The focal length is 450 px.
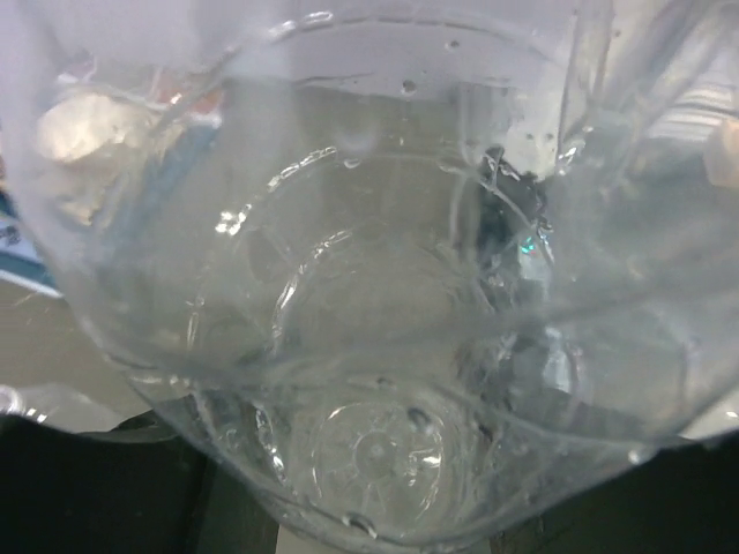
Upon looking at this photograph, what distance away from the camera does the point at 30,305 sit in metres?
0.516

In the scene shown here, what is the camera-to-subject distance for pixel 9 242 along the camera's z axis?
1.805ft

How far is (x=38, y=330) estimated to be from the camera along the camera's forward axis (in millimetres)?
502

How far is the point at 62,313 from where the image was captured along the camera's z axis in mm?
514
